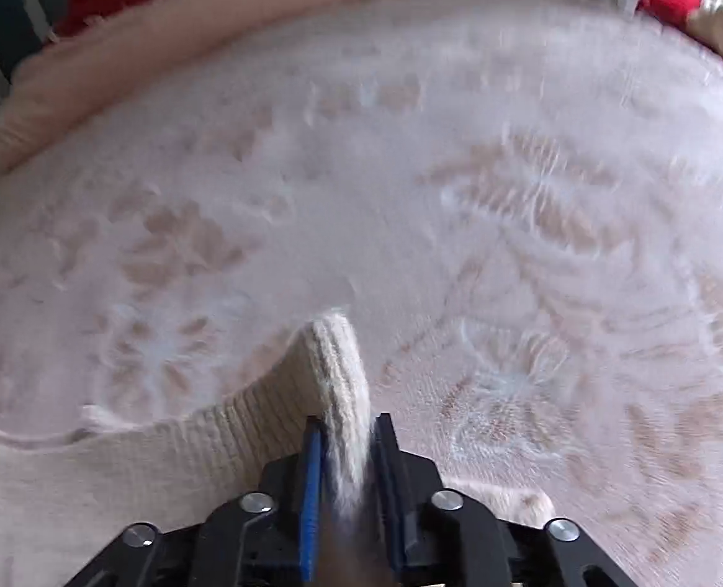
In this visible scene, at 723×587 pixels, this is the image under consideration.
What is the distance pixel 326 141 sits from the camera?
30.0 centimetres

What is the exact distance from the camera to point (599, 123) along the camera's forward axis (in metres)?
0.270

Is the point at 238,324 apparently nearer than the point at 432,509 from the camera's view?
No

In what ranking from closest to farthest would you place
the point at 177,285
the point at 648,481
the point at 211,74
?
1. the point at 648,481
2. the point at 177,285
3. the point at 211,74

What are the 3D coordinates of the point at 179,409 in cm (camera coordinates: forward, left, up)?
(17.5, 9.4, -5.8)

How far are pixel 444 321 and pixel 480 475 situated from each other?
2.91 inches

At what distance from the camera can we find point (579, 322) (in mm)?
167

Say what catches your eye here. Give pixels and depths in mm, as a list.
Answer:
- bedspread [559,228]: 205 mm

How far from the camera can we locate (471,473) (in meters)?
0.136

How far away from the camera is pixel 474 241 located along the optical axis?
8.21 inches

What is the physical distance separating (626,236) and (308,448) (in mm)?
218

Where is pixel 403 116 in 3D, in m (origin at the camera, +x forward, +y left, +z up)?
(0.304, -0.037, 0.152)

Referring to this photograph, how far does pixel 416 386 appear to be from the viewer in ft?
0.536

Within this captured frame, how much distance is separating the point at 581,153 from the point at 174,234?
31.4cm

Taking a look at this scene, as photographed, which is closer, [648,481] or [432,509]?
[432,509]

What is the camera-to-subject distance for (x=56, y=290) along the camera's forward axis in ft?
0.869

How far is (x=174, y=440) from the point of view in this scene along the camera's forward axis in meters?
0.159

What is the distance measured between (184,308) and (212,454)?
10.0cm
